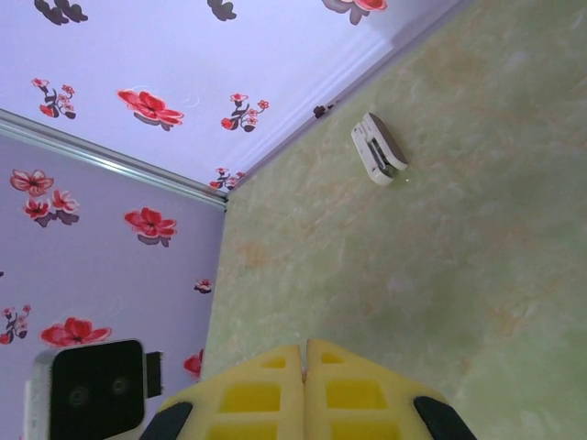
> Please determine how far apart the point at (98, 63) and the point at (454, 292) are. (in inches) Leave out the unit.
25
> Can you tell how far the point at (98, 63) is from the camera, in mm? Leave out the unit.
581
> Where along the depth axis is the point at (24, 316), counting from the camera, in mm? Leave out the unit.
636
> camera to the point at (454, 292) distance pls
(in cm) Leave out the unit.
32
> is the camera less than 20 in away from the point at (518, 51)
yes
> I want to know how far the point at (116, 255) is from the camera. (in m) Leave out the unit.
0.76
